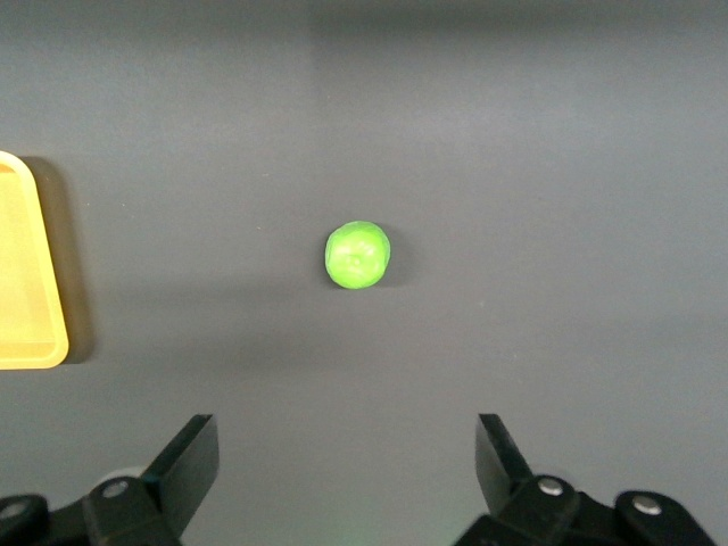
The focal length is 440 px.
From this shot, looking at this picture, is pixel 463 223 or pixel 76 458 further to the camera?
pixel 76 458

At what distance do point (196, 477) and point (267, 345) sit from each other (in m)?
0.438

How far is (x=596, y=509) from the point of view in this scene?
0.104 m

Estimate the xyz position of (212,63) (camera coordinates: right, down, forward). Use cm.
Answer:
(-17.2, -23.5, 48.5)

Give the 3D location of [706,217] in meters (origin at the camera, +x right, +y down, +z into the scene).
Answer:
(0.411, -0.069, 0.527)

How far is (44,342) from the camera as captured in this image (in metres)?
0.555

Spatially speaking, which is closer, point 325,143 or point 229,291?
point 325,143

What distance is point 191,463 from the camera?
0.131 metres

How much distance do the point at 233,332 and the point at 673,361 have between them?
1.878 ft

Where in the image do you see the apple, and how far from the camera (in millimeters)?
(358, 256), 472 millimeters

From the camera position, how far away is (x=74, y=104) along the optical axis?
49.5cm

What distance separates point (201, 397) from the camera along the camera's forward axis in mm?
581

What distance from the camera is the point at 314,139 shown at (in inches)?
19.88

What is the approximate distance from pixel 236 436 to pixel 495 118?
20.50 inches

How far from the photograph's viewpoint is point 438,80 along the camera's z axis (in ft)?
1.609

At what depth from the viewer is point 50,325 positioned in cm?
55.0

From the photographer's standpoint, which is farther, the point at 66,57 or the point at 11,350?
the point at 11,350

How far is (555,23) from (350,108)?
0.242 m
